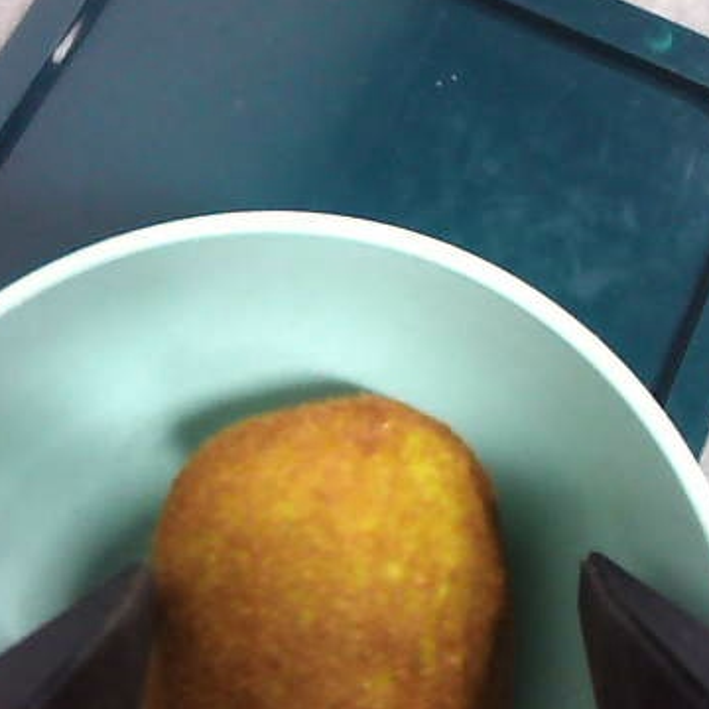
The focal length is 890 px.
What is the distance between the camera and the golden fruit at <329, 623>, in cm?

11.7

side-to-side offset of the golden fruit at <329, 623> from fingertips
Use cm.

left by 0.6

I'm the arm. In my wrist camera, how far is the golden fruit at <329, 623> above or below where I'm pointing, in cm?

down by 0.1

